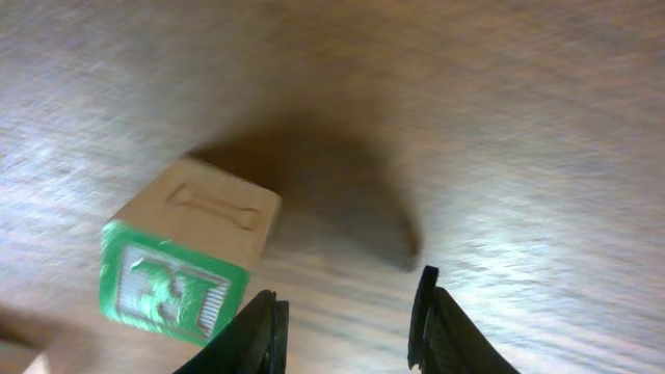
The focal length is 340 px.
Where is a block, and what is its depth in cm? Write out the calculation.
Position in the image: (183, 238)
Edge pixels: (110, 221), (247, 277)
Size in the image = √((247 - 110)² + (277 - 221)²) = 148 px
Physical size ≈ 3.3 cm
Distance from the camera = focal length × physical size / size in the image = 340 × 3.3 / 148 = 7.6 cm
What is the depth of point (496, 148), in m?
0.084
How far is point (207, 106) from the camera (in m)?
0.084
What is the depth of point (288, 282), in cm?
11.1
